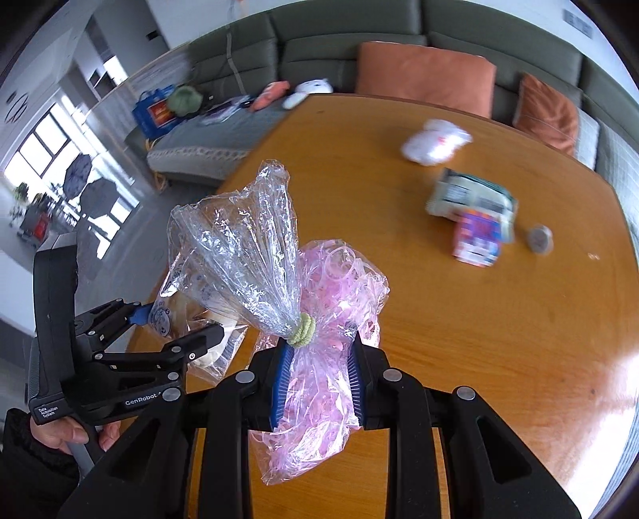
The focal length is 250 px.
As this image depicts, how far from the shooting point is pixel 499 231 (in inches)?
7.19

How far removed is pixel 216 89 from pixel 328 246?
1564 millimetres

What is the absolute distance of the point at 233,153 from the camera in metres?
0.82

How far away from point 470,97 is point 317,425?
38.48 inches

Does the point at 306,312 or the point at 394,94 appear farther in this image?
the point at 394,94

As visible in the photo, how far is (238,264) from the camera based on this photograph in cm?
9.5

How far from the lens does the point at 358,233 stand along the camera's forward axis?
25.3 cm

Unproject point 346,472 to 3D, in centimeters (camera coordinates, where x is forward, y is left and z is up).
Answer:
(15.4, -2.3, -17.2)

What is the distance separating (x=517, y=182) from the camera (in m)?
0.24

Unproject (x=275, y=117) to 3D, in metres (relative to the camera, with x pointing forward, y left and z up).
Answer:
(0.861, 0.177, 0.618)

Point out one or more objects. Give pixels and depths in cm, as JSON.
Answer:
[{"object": "white wad", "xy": [435, 141], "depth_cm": 25.0}, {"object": "colourful cube", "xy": [477, 237], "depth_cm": 18.6}, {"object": "green-edged wrapper", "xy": [471, 195], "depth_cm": 21.2}]

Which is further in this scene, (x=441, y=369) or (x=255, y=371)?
(x=441, y=369)

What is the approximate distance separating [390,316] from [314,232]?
0.12 metres

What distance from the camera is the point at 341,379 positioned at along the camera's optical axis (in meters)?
0.11

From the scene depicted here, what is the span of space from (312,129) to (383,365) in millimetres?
383

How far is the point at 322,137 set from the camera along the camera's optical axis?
0.34 meters

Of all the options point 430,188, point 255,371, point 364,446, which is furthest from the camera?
point 430,188

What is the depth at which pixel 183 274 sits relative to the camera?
126 millimetres
